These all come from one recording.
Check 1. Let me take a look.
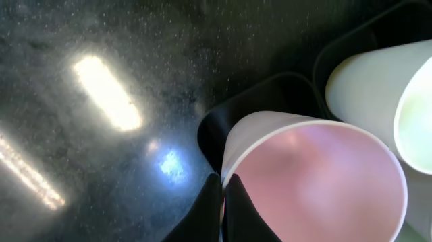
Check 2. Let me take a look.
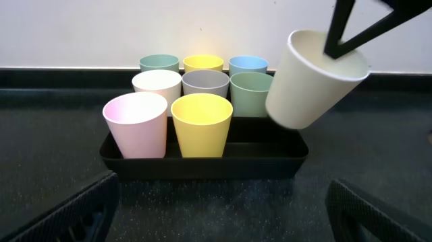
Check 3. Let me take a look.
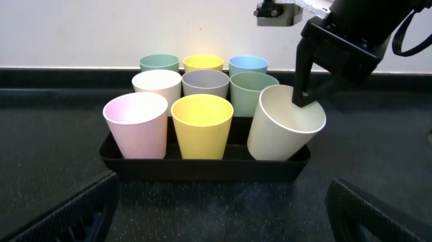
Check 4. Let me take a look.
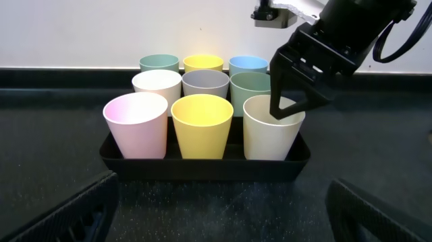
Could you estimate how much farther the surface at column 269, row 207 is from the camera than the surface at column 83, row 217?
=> Approximately 171 mm.
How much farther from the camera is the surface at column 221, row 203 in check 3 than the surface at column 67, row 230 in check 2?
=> 182 mm.
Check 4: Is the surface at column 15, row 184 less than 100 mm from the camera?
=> Nope.
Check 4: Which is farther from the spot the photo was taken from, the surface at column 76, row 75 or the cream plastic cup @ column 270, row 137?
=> The surface at column 76, row 75.
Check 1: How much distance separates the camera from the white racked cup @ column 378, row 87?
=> Approximately 127 mm.
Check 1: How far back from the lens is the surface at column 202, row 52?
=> Approximately 176 mm.
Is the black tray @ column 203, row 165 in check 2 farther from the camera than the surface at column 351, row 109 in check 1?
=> Yep.
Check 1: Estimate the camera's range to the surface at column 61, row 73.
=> Approximately 168 mm.
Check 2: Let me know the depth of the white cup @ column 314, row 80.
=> Approximately 173 mm.
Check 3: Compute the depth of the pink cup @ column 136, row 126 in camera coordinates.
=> Approximately 240 mm.
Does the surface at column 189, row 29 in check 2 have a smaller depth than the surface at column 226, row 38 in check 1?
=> Nope.
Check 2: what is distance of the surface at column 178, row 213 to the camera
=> Approximately 244 mm.
